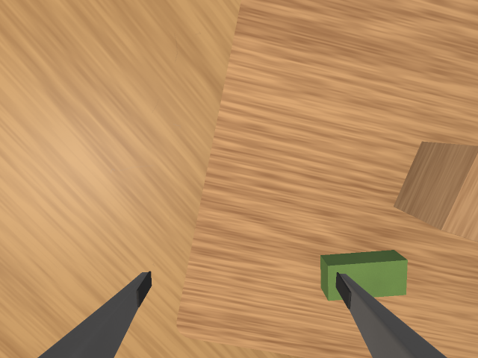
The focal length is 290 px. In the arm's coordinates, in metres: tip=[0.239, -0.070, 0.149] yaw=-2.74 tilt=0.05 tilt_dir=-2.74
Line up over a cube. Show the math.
Cube: pixel (444, 188)
Where the gripper would land: (238, 223)
Error right in the image ≈ 0.135 m
Error up in the image ≈ 0.038 m
Image right, in the arm's axes = (cos(yaw), sin(yaw)) = (cos(-2.74), sin(-2.74)) = (-0.920, -0.391)
Image up, in the arm's axes = (-sin(yaw), cos(yaw)) = (0.391, -0.920)
Move = error right × image right + error up × image up = 0.135 × (-0.920, -0.391) + 0.038 × (0.391, -0.920) = (-0.109, -0.088) m
Goal = tip + move = (0.239, -0.070) + (-0.109, -0.088) = (0.130, -0.158) m
Distance to move = √((-0.109)² + (-0.088)²) = 0.140 m
Lined up before the move (within 0.02 m)? 0.140 ≥ 0.02, so no
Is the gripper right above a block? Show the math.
Block: pixel (366, 272)
Where the gripper would land: (238, 223)
Error right in the image ≈ 0.099 m
Error up in the image ≈ -0.035 m
Image right, in the arm's axes = (cos(yaw), sin(yaw)) = (cos(-2.74), sin(-2.74)) = (-0.920, -0.391)
Image up, in the arm's axes = (-sin(yaw), cos(yaw)) = (0.391, -0.920)
Move = error right × image right + error up × image up = 0.099 × (-0.920, -0.391) + (-0.035) × (0.391, -0.920) = (-0.105, -0.007) m
Goal = tip + move = (0.239, -0.070) + (-0.105, -0.007) = (0.134, -0.077) m
Distance to move = √((-0.105)² + (-0.007)²) = 0.105 m
Lined up (within 0.02 m)? 0.105 ≥ 0.02, so no
